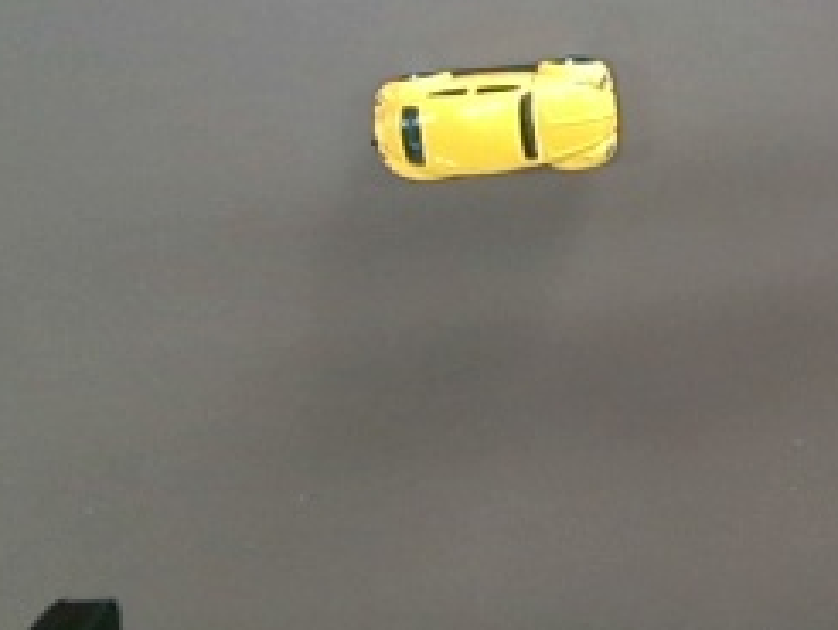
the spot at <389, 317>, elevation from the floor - 0.0 inches
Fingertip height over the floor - 16.9 inches
